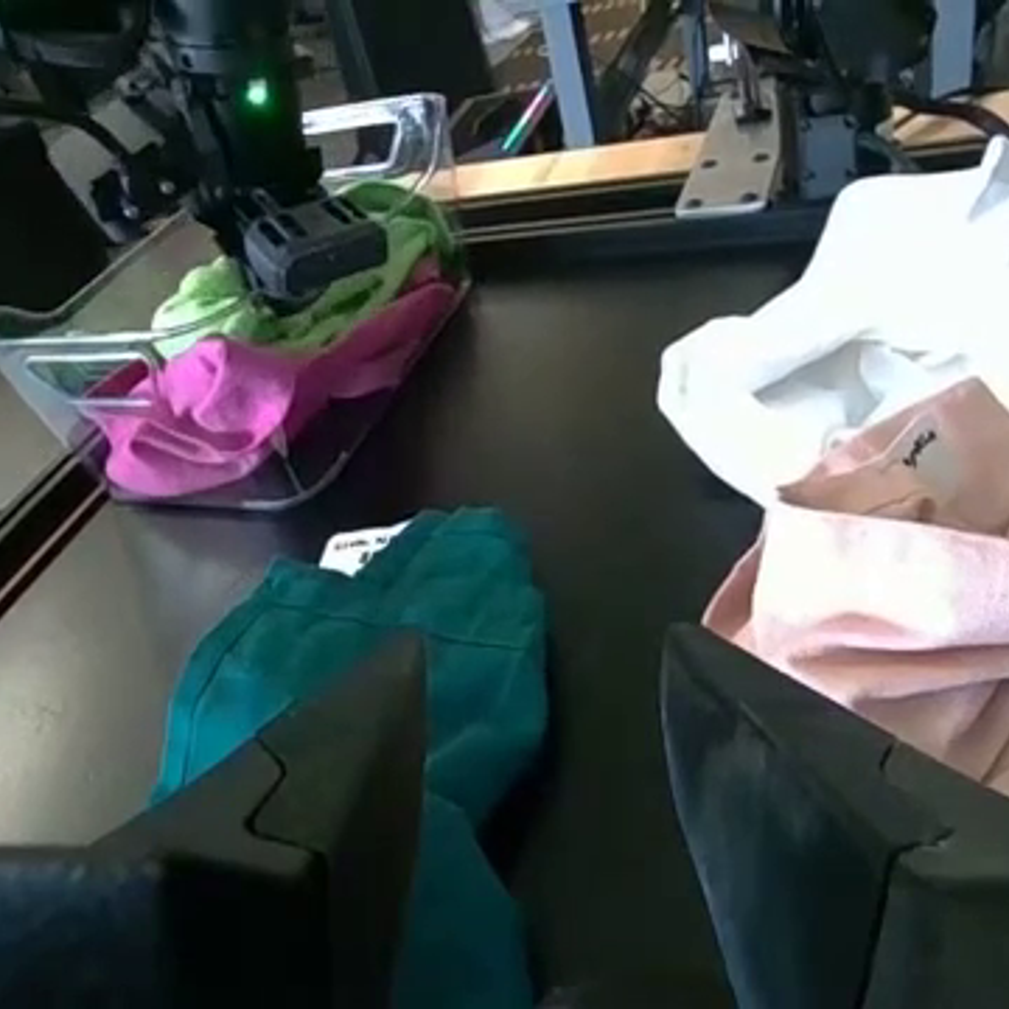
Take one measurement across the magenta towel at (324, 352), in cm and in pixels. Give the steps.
True span: about 21.0 cm
Endpoints: (107, 471), (447, 286)
Span in the image = sqrt((447 - 107)^2 + (471 - 286)^2) = 387 px
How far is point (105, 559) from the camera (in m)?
0.450
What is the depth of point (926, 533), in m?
0.214
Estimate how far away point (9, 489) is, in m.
2.431
